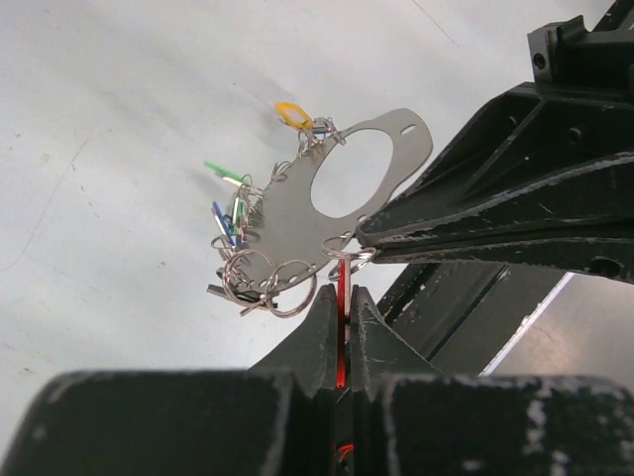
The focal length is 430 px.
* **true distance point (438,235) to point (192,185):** 31.3 centimeters.
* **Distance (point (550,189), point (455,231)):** 3.2 centimeters.
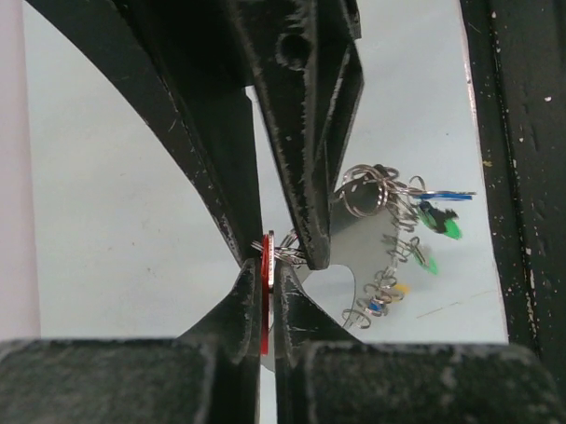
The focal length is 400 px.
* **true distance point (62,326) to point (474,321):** 62.0 centimeters.
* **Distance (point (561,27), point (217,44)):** 34.4 centimeters.
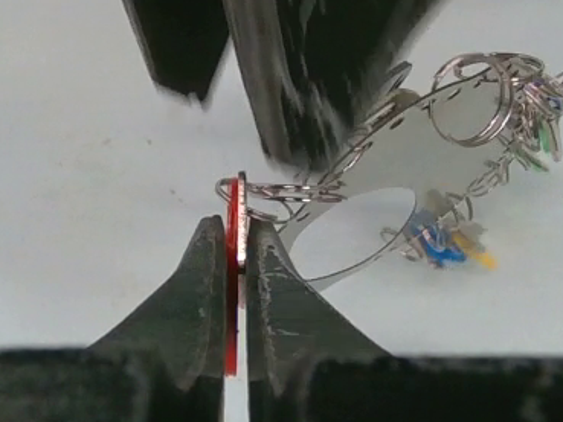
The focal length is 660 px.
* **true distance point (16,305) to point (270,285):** 60.8 centimeters.
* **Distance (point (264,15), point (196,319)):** 4.5 centimeters.
